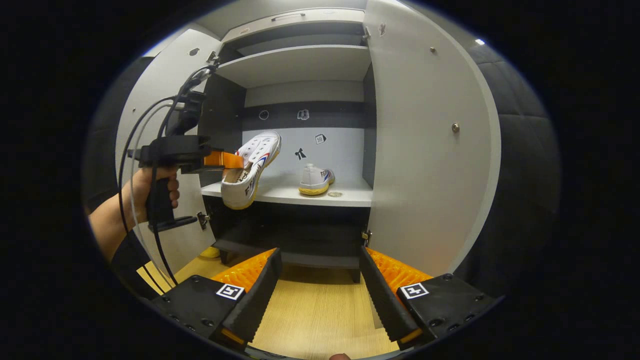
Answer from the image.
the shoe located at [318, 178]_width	6.4 cm.
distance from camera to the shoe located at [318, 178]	36.0 cm.
